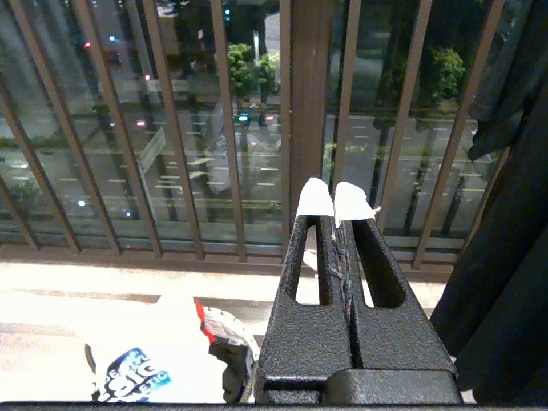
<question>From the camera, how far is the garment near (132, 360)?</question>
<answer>81.8 cm.</answer>
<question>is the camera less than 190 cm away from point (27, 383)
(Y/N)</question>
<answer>Y.</answer>
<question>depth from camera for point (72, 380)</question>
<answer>120.3 cm.</answer>
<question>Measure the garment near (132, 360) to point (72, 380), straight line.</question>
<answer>55.2 cm.</answer>
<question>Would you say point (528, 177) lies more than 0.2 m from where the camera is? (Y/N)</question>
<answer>Y.</answer>
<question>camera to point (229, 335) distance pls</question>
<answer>92.9 cm.</answer>
